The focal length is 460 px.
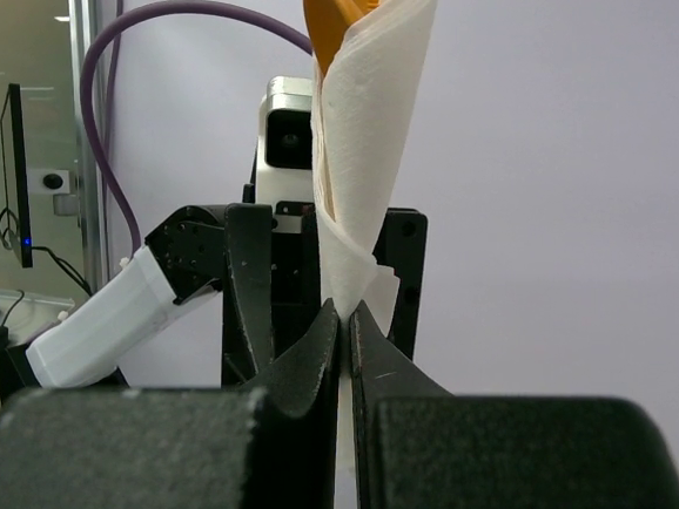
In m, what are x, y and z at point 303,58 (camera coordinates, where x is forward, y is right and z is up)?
(0.639, -0.050, 0.274)

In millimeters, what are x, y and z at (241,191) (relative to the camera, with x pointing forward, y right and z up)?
(674, -143, 92)

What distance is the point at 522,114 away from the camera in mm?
617

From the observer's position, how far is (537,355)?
2.195 feet

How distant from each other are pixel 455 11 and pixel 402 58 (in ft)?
1.917

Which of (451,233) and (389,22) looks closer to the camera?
(389,22)

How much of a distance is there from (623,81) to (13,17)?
2.816ft

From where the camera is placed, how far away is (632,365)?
26.08 inches

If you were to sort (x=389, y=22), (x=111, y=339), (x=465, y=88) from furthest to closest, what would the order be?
(x=465, y=88), (x=111, y=339), (x=389, y=22)

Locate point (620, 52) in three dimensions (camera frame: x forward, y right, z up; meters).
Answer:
(0.595, 0.375, 0.270)

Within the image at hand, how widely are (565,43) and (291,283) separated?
22.28 inches

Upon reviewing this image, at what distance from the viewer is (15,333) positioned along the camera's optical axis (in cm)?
60.0

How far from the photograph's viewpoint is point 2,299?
66.0cm

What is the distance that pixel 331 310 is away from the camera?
133mm

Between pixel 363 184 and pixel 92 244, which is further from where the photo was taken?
pixel 92 244

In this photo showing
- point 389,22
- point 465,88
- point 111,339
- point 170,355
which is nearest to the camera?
point 389,22

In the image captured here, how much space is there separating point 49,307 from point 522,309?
26.62 inches

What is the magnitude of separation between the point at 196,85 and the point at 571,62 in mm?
519

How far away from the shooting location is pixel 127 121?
2.229ft

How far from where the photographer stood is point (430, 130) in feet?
2.072

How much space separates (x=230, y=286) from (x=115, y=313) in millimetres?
212

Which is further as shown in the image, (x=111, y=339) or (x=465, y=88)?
(x=465, y=88)

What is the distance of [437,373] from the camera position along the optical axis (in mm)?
681
